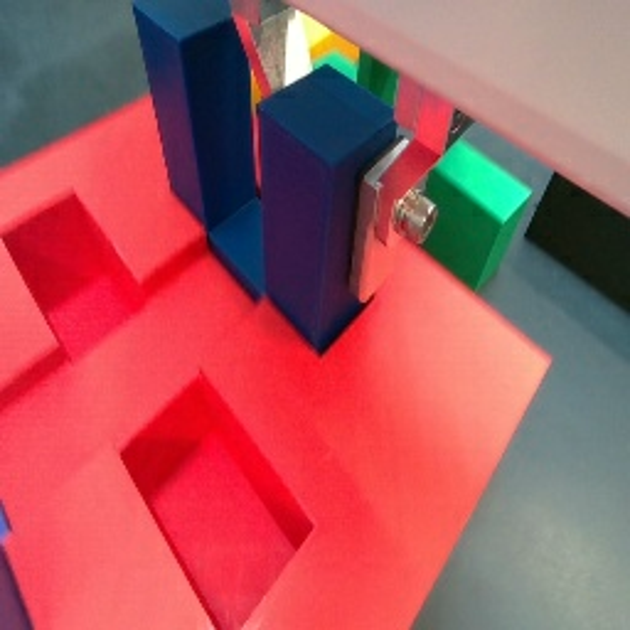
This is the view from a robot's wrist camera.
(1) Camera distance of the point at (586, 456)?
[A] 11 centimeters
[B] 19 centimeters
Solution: [B] 19 centimeters
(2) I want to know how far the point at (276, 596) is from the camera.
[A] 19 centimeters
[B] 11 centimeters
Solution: [B] 11 centimeters
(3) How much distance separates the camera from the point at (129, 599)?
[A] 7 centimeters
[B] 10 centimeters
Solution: [B] 10 centimeters
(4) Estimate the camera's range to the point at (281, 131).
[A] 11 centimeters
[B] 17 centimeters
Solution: [A] 11 centimeters
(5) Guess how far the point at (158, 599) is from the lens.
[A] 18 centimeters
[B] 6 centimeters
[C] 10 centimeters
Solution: [C] 10 centimeters
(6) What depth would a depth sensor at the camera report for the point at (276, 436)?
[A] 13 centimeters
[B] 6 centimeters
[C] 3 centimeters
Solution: [A] 13 centimeters
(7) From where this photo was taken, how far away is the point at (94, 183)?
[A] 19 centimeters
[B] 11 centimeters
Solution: [A] 19 centimeters
